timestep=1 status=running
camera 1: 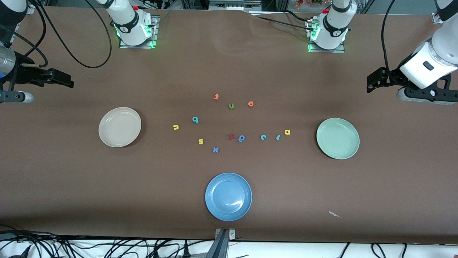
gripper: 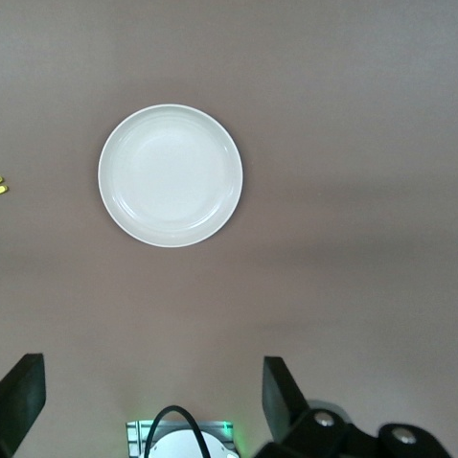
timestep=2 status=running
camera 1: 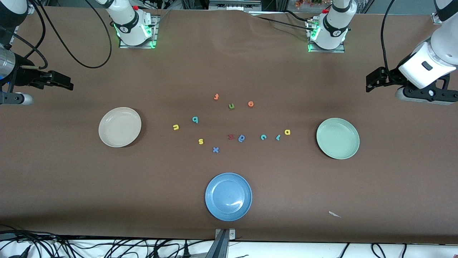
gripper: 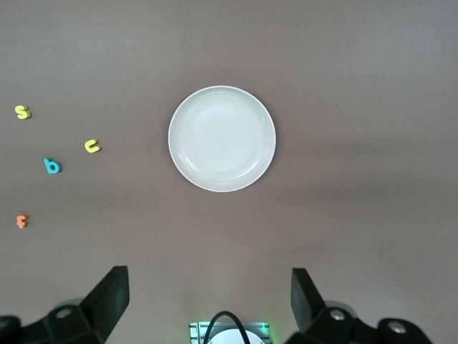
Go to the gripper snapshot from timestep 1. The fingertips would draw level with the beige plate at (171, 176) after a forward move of 37.8 centimetres.
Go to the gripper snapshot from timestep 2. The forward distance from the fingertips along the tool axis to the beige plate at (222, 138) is 37.8 centimetres.
